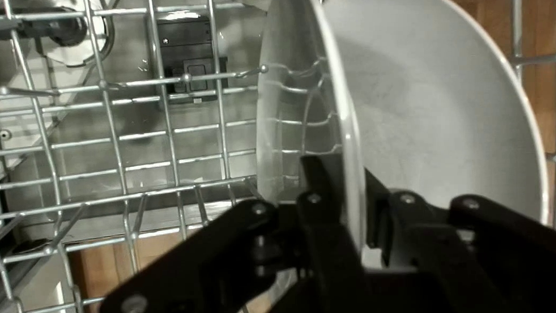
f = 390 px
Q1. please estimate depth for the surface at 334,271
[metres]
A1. 0.087 meters

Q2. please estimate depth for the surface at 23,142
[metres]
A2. 0.300 meters

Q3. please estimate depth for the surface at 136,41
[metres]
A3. 0.612 meters

